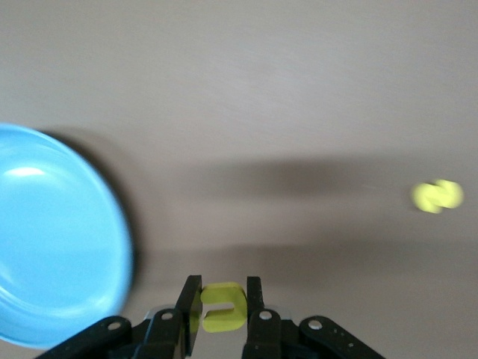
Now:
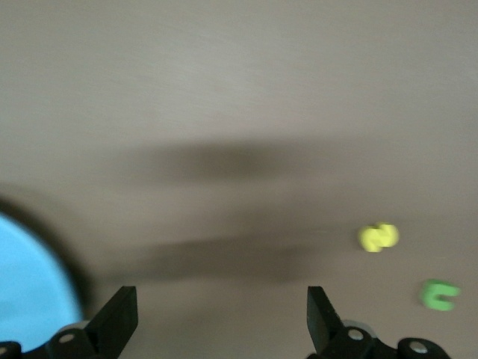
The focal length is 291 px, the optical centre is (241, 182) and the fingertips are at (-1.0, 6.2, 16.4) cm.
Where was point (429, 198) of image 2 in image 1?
out of view
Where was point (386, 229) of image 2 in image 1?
[445, 186]
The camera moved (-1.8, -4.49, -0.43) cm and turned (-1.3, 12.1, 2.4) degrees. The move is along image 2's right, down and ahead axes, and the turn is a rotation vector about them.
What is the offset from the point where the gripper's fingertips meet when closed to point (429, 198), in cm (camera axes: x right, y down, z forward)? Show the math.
Same point in image 1: out of view, so can't triangulate
Depth ≈ 23.2 cm
Right of the camera ≈ 15.2 cm
Down from the camera ≈ 1.3 cm
From the fingertips = (right, down, depth) - fingertips = (15.2, 1.3, 23.2) - (-1.0, 6.2, 16.4) = (16.2, -4.9, 6.8) cm
Between the fingers? no
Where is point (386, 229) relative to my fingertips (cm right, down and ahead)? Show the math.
Same point in image 1: (445, 186)
Lens distortion: small
Corrected for the turn = (445, 186) rotated by (1.3, -12.1, -2.4) degrees = (364, 173)
Disparity in y = 173 - 229 = -56 px
Pixels from centre = 173 - 182 = -9 px
Depth = (focal length × move down - pixels from centre × move ahead) / disparity = (291 × (-4.49) - (-9) × (-0.43)) / (-56) = (-1306.59 - 3.87) / (-56) = -1310.46 / (-56) = 23.4 cm
Right of the camera = (x - centre x) × depth / focal length = (386 - 241) × 23.4 / 291 = 11.7 cm
Down from the camera = (y - centre y) × depth / focal length = (229 - 182) × 23.4 / 291 = 3.8 cm
From the fingertips = (right, down, depth) - fingertips = (11.7, 3.8, 23.4) - (-1.0, 6.2, 16.4) = (12.7, -2.4, 7.0) cm
Between the fingers? no
